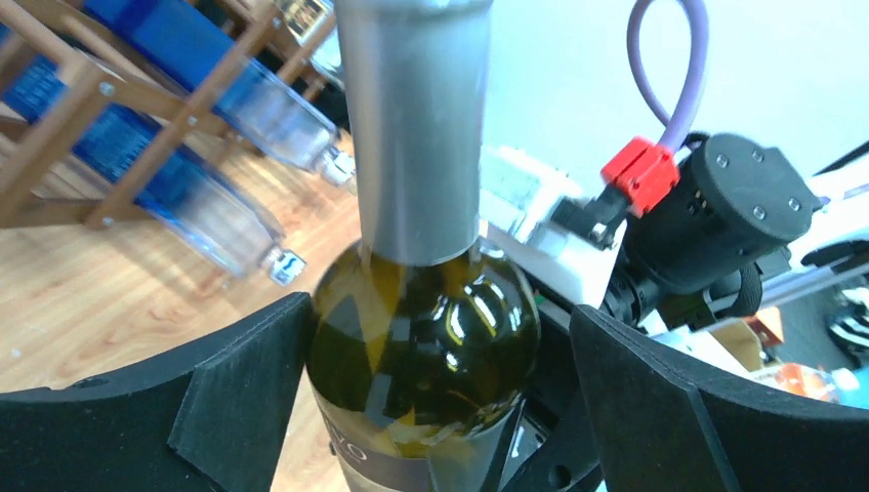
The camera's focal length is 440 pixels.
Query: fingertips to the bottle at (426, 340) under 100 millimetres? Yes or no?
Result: Yes.
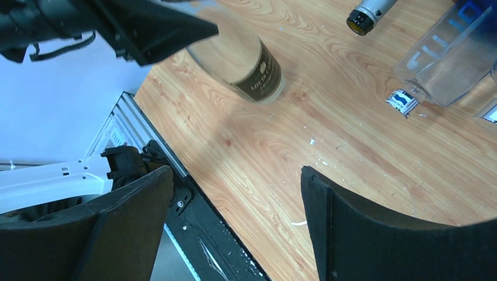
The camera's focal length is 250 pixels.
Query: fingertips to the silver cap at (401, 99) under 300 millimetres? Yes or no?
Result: Yes.
